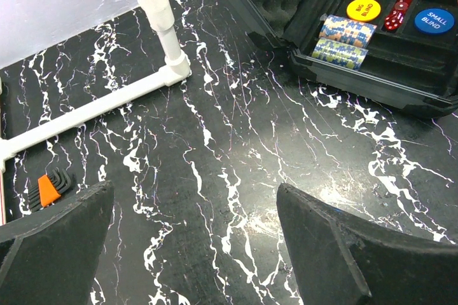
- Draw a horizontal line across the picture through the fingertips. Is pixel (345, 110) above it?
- yes
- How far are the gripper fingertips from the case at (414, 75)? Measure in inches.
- 15.4 inches
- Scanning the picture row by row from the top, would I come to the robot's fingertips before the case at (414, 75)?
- no
